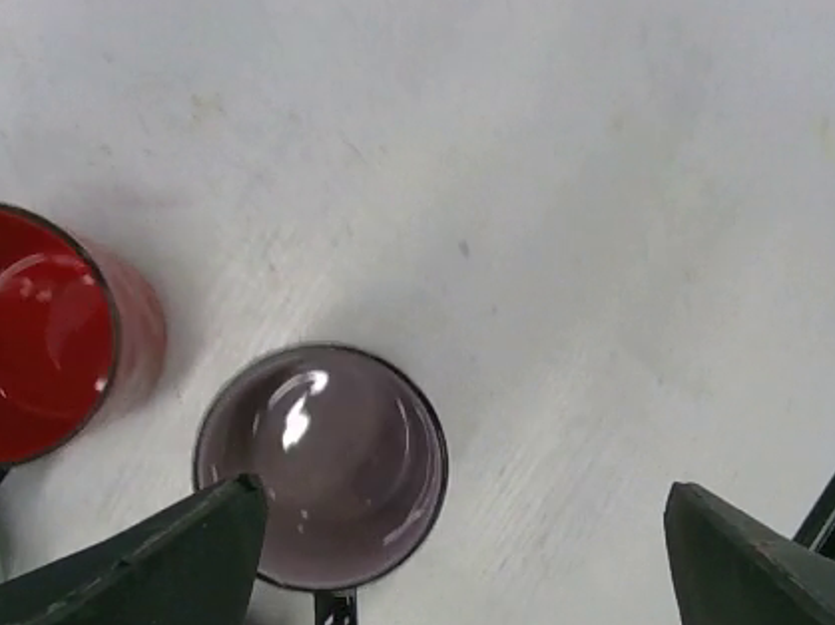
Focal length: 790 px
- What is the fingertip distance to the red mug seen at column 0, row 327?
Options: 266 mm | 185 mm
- 266 mm
